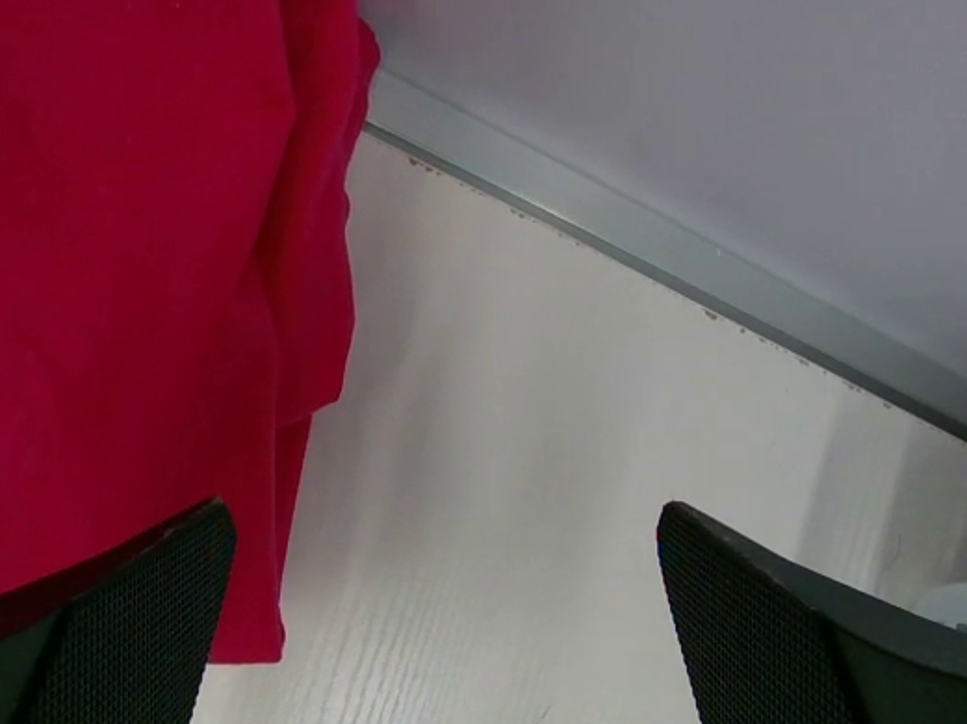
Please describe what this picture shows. A red cloth lies on a pale, flat surface beside a grey strip at the foot of a light-coloured panel, with two dark, textured gripper fingers at the lower edge of the view.
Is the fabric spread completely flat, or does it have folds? The fabric has folds along its right-hand side.
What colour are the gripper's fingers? Black or very dark grey
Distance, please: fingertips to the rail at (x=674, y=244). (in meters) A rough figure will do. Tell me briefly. The separation between the fingertips and the rail at (x=674, y=244) measures 0.20 m.
